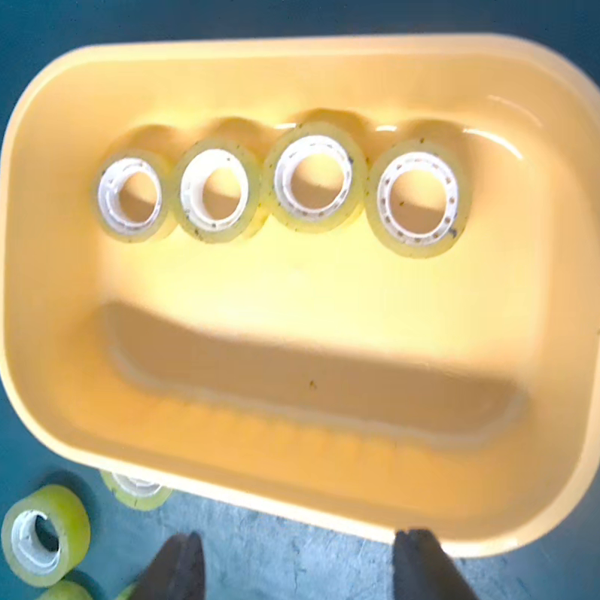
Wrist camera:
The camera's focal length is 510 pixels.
Estimate the true distance between the green-printed roll located at (144, 501) and the tape roll located at (38, 558).
Answer:
approx. 8.6 cm
In the real world, how wide is the tape roll located at (38, 558)?
Answer:
approx. 5.3 cm
Give me the width of the yellow roll located at (319, 141), please.
Answer:
approx. 4.7 cm
When you look at this picture and think about how far things are from the camera, which would you say is nearer, the yellow roll located at (319, 141) or the green-printed roll located at (144, 501)?
Answer:
the yellow roll
